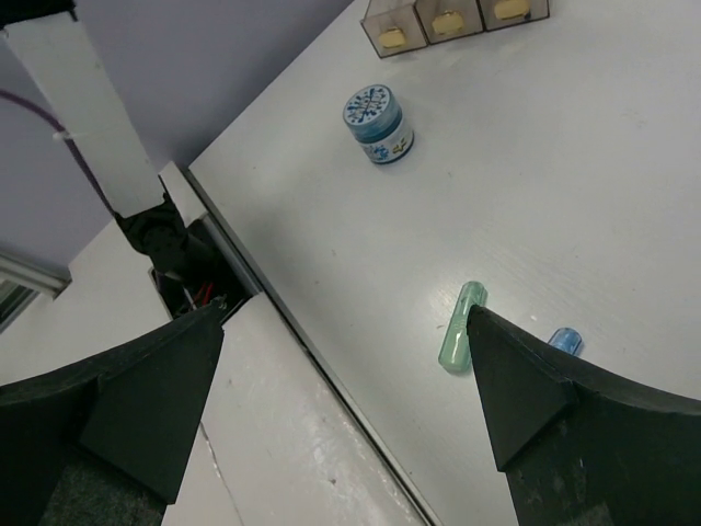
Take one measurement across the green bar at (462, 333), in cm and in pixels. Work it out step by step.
Actual size ≈ 8.7 cm
Endpoints: (451, 372), (477, 281)
Size in pixels = √((477 - 451)² + (372 - 281)²) = 95 px
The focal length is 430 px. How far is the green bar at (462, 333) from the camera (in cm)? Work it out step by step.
Distance from the camera = focal length × actual size / size in pixels = 430 × 8.7 / 95 = 39.4 cm
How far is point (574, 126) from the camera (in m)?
0.44
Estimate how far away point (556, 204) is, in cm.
40.6
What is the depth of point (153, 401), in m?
0.10
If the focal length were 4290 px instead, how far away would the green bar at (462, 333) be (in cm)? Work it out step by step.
Distance from the camera = focal length × actual size / size in pixels = 4290 × 8.7 / 95 = 392.9 cm
